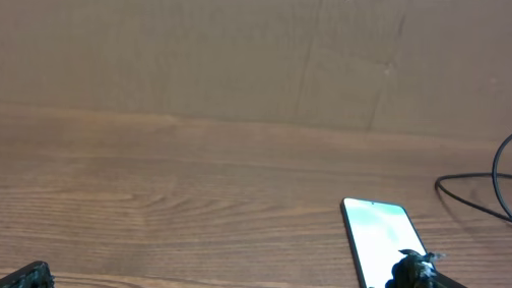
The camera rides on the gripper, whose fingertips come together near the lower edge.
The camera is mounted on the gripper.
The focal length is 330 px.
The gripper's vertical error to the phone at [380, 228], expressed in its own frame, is 15.5 centimeters down.
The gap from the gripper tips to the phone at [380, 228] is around 33.2 centimeters.
